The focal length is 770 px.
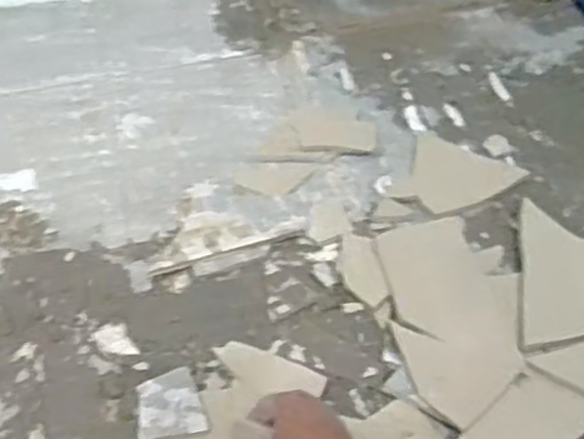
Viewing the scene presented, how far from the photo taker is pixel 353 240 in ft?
2.866

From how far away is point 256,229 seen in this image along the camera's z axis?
0.881 meters

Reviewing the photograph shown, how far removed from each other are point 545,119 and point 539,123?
0.51 inches

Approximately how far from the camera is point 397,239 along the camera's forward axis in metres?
0.863

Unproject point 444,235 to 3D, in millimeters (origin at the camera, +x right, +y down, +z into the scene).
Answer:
(168, 19, 867)

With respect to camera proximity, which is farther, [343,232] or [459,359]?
[343,232]

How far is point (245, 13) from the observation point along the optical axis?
45.60 inches

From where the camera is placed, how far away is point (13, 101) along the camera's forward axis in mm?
1026

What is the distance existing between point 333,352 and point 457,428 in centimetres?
14.7

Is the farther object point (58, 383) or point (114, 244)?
point (114, 244)

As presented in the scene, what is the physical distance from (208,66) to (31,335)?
1.526 ft

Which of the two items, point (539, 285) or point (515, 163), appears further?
point (515, 163)

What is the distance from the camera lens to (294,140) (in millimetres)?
986

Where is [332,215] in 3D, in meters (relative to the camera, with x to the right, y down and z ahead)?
(0.046, -0.004, 0.913)

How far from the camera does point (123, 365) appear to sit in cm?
80.1

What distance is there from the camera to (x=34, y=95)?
103.5 cm

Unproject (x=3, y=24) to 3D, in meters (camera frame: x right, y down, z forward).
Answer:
(-0.435, -0.293, 1.133)

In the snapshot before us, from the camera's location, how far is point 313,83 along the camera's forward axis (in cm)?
107.2

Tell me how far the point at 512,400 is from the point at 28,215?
58.9 cm

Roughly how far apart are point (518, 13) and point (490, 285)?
514mm

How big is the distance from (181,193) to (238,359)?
0.258 m

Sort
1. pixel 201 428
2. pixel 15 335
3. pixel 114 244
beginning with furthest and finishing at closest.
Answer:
pixel 114 244 > pixel 15 335 > pixel 201 428

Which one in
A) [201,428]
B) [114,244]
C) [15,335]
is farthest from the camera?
[114,244]
